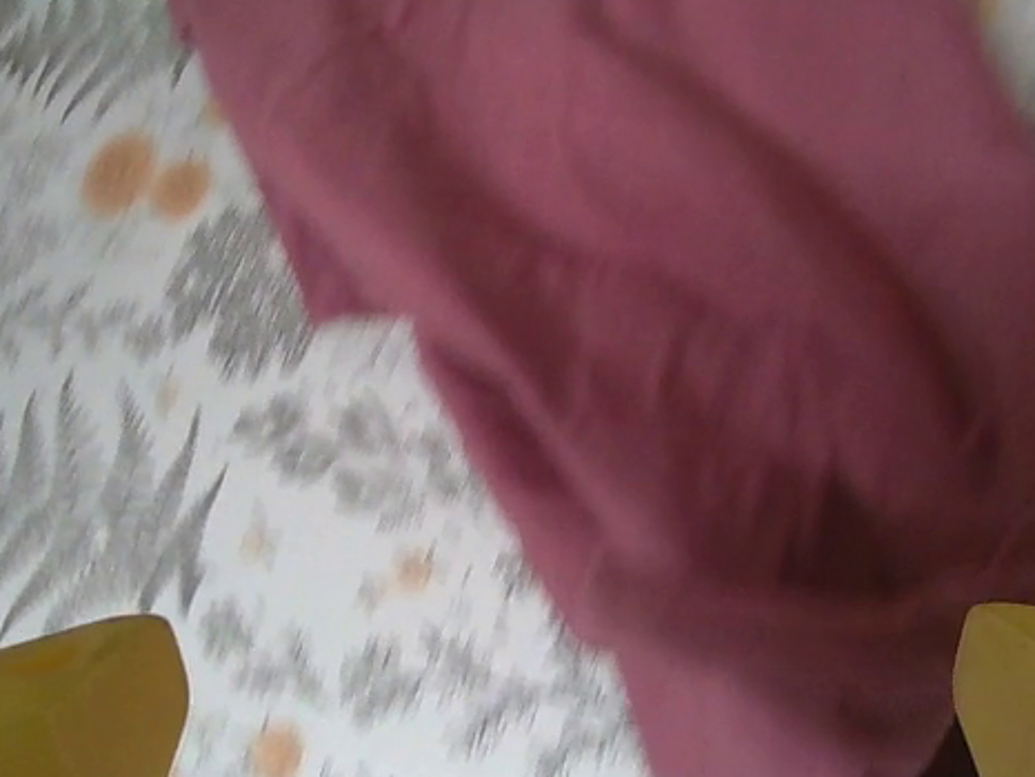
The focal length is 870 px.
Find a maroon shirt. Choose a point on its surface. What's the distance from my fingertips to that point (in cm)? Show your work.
Where the fingertips would meet: at (570, 651), depth: about 9.3 cm
Maroon shirt: at (731, 234), depth: about 25.9 cm
Forward = object depth - fingertip depth = 25.9 - 9.3 = 16.6 cm
Right of the fingertips: about 5.0 cm
Down from the fingertips: about -6.2 cm
Total distance = sqrt(forward^2 + right^2 + down^2) = sqrt(16.6^2 + 5.0^2 + (-6.2)^2) = 18.4 cm
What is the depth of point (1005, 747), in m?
0.085
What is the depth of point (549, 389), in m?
0.245
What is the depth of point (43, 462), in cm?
33.7
